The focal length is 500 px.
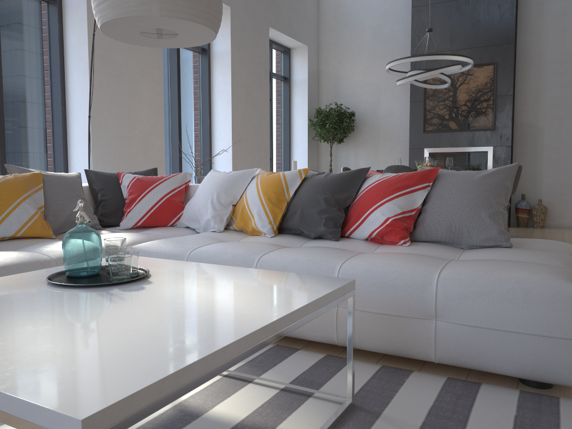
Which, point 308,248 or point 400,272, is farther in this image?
point 308,248

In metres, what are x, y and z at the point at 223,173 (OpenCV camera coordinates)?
(-0.42, -0.27, 3.30)

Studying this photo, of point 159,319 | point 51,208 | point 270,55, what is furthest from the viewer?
point 270,55

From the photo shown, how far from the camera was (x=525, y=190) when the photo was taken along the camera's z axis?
7.48 meters

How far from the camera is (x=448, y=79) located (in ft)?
18.9

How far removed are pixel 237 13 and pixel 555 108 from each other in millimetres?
4750

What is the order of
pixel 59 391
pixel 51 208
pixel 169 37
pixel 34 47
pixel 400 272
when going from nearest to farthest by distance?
pixel 59 391 < pixel 400 272 < pixel 169 37 < pixel 51 208 < pixel 34 47

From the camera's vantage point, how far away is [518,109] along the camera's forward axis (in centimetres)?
744

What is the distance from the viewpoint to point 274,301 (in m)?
1.37

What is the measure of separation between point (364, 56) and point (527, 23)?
8.31ft

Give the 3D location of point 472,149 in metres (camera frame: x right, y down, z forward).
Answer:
(2.82, -0.98, 7.49)

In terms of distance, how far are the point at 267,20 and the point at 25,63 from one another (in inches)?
150

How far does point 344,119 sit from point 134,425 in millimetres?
7211

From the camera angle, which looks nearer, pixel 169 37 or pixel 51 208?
pixel 169 37

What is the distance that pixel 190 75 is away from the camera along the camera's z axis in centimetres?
659

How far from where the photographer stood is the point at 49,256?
7.75 ft

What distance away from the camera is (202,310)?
4.19 feet

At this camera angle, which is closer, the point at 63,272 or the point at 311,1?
the point at 63,272

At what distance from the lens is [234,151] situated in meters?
6.75

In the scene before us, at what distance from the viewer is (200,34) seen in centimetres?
237

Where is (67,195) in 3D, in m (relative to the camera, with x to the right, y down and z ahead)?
(-1.39, -0.12, 3.14)

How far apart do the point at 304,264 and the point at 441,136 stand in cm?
615

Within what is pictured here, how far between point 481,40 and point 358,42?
2.09 m
